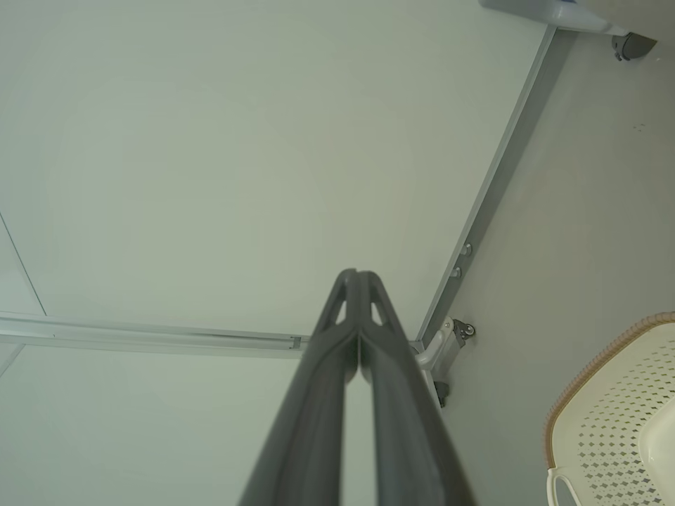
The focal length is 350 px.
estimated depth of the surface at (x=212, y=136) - 75 cm.
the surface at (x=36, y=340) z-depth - 94 cm.
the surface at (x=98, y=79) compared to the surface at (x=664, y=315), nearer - The surface at (x=664, y=315).
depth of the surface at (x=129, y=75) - 67 cm.
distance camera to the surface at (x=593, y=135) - 60 cm.
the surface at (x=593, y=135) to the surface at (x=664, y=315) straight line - 42 cm.
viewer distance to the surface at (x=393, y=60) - 68 cm.
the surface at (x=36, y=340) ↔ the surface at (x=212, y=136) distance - 77 cm.
